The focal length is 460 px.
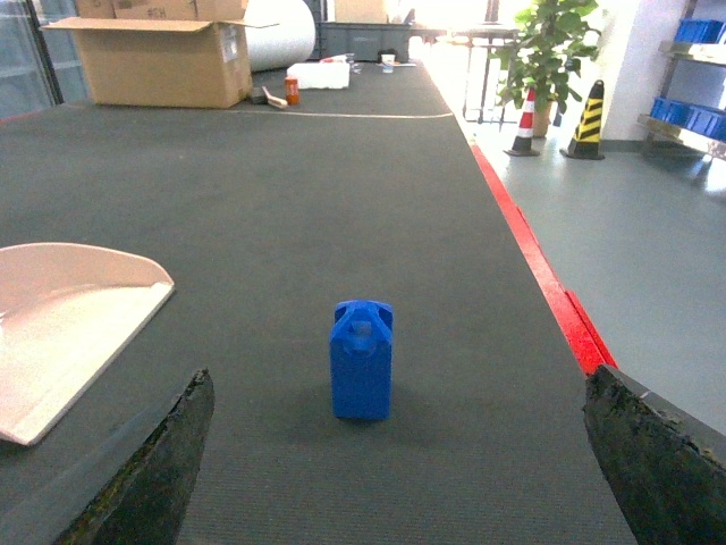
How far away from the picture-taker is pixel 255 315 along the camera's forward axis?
0.48m

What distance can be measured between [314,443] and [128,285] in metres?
0.31

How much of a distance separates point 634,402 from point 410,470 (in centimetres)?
25.8

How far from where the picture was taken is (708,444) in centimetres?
6.9

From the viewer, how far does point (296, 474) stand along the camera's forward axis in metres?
0.31

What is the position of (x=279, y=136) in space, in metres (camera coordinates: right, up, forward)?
(-0.226, 0.359, 1.117)

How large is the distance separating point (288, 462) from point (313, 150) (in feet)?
2.74

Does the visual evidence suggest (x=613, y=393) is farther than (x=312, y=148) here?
No

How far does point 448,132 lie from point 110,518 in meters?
1.24

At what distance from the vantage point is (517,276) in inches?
22.03

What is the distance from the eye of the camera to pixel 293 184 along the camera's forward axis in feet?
2.77

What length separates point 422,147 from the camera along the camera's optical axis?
1.07 meters

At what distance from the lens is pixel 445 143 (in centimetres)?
109.7

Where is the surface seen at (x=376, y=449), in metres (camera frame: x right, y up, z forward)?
(0.004, -0.122, 0.329)

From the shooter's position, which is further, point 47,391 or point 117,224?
point 117,224

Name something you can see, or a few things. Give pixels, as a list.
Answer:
- plant (550, 51)

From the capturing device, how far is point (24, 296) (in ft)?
1.54

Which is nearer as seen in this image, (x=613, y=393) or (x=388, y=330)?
(x=613, y=393)
